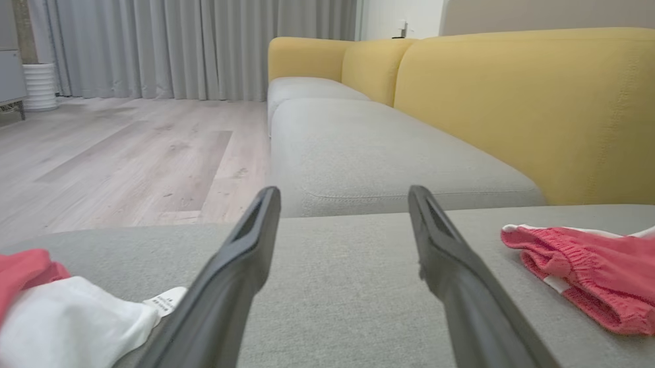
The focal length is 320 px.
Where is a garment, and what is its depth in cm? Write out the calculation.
Location: (72, 328)
Edges: (5, 319), (112, 365)
Apparent size = sqrt((112 - 5)^2 + (365 - 319)^2) = 116 px
Actual size: about 6.4 cm
Distance from the camera = focal length * actual size / apparent size = 320 * 6.4 / 116 = 17.7 cm
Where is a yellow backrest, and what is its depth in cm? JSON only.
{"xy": [579, 101], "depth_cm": 66.9}
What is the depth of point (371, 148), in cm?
76.1
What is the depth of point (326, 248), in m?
0.34
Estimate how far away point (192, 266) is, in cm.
30.4
